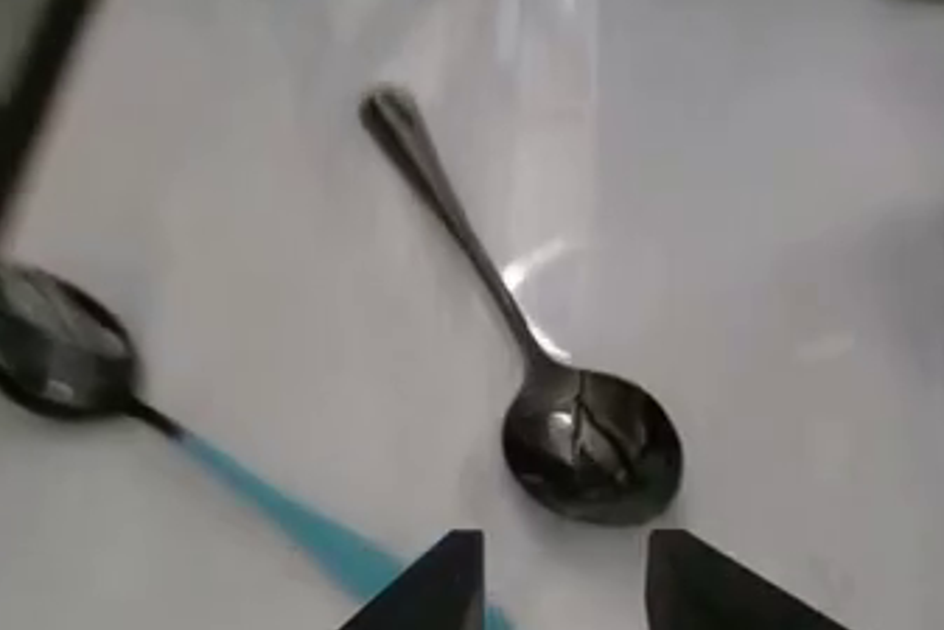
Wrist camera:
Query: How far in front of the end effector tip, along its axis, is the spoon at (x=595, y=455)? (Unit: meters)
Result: 0.090 meters
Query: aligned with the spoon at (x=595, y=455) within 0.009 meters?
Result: no
